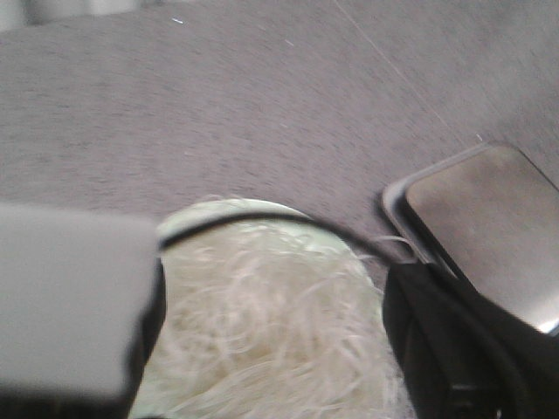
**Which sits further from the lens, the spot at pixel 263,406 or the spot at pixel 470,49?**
The spot at pixel 470,49.

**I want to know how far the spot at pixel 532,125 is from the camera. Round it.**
About 47 centimetres.

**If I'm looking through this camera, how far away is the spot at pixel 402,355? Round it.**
About 10 centimetres.

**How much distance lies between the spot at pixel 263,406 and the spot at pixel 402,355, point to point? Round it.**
About 14 centimetres.

